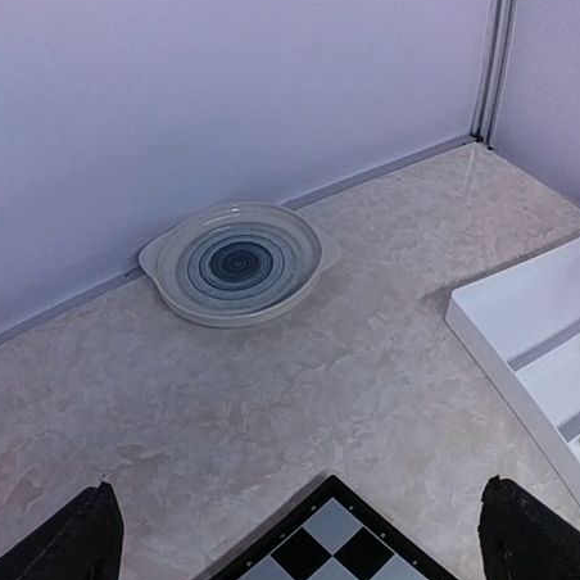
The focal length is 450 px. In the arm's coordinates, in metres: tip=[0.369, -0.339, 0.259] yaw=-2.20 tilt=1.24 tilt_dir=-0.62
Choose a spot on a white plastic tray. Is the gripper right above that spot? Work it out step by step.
White plastic tray: pixel (554, 326)
Spot straight below the gripper: below the picture
Gap right in the picture: about 0.271 m
Gap up in the picture: about 0.242 m
Picture right, in the arm's axes = (cos(yaw), sin(yaw)) = (cos(-2.20), sin(-2.20)) = (-0.589, -0.808)
Picture up, in the arm's axes = (-sin(yaw), cos(yaw)) = (0.808, -0.589)
Move = gap right * picture right + gap up * picture up = 0.271 * (-0.589, -0.808) + 0.242 * (0.808, -0.589) = (0.036, -0.362) m
Goal = tip + move = (0.369, -0.339) + (0.036, -0.362) = (0.405, -0.701) m
Distance to move = sqrt(0.036^2 + (-0.362)^2) = 0.364 m
Lined up (within 0.02 m)? 0.364 >= 0.02, so no
